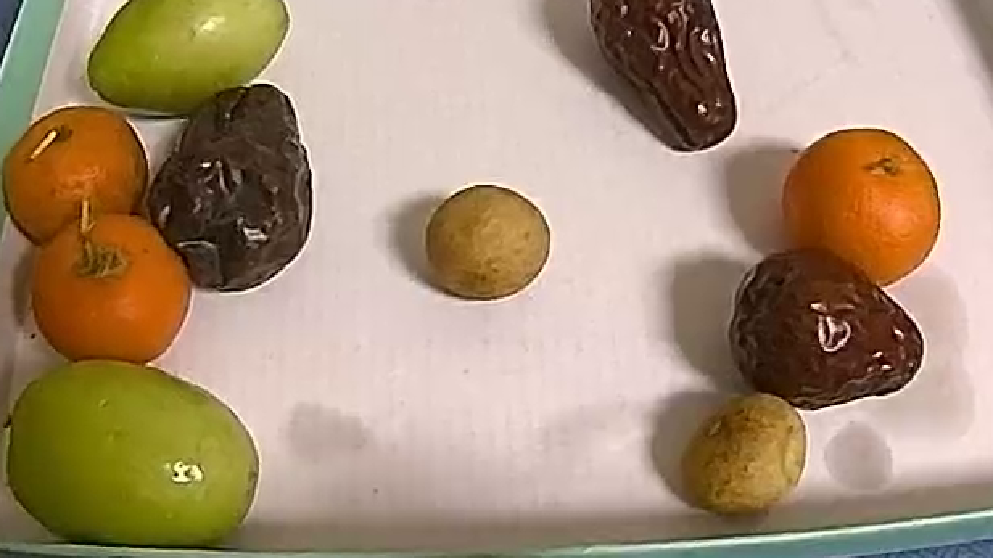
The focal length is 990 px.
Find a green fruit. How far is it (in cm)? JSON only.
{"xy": [121, 457], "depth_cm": 17.8}
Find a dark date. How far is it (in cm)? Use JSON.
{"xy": [657, 36], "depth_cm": 23.7}
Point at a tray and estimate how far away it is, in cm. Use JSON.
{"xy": [433, 434], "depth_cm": 21.2}
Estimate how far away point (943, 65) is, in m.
0.263
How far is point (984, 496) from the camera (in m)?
0.198
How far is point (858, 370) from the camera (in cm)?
19.3
